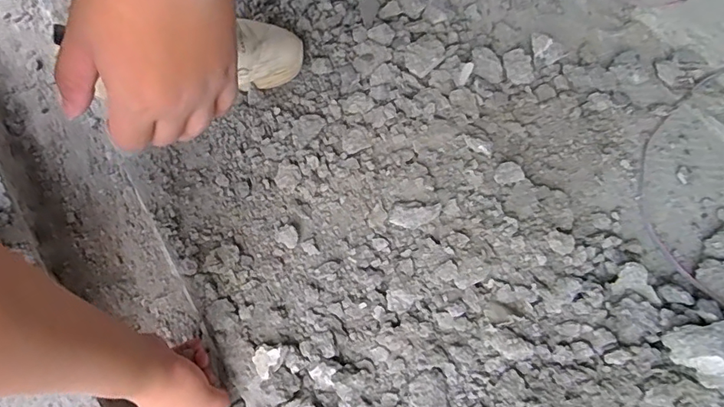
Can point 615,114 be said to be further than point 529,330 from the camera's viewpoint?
Yes

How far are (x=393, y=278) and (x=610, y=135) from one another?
1.135ft

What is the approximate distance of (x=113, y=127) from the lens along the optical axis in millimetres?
289

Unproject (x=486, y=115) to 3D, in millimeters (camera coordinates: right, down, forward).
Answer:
(158, -112, 642)

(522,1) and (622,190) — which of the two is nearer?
(622,190)

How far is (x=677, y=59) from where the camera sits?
2.388 ft

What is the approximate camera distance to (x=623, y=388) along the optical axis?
483 mm

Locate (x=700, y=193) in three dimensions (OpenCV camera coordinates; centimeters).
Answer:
(41.1, -1.2, 61.3)

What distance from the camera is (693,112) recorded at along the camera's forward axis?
673 mm

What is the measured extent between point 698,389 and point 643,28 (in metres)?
0.539

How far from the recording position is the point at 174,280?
0.593 meters

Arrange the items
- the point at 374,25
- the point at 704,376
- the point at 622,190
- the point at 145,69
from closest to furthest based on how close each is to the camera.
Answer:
1. the point at 145,69
2. the point at 704,376
3. the point at 622,190
4. the point at 374,25

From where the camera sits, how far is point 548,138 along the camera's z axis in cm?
63.8

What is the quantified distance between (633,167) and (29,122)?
0.808 metres

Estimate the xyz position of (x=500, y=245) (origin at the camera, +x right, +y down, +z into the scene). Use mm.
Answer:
(152, 46, 549)

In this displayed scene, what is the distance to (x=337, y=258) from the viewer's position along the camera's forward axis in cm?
56.2

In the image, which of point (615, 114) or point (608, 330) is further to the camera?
point (615, 114)

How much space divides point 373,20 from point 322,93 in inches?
5.49

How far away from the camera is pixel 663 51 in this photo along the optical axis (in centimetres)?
74.5

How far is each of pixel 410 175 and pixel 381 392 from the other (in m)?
0.245

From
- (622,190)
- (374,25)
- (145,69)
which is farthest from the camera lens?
(374,25)

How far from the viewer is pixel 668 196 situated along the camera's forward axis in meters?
0.613

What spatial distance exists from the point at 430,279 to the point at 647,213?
283 mm
